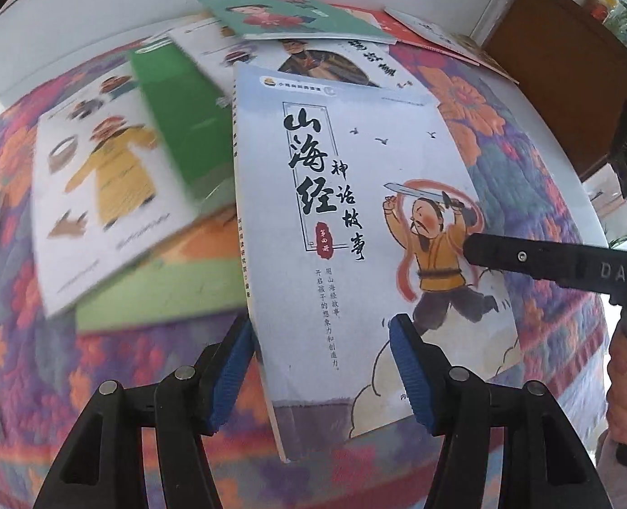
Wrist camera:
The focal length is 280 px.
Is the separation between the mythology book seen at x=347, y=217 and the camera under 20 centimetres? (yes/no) yes
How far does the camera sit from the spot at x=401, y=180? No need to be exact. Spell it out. seventeen centimetres
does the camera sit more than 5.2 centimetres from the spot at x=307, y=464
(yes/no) yes
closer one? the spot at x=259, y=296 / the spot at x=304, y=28 the spot at x=259, y=296
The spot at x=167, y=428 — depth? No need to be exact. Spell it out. five centimetres
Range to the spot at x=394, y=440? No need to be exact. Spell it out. thirteen centimetres
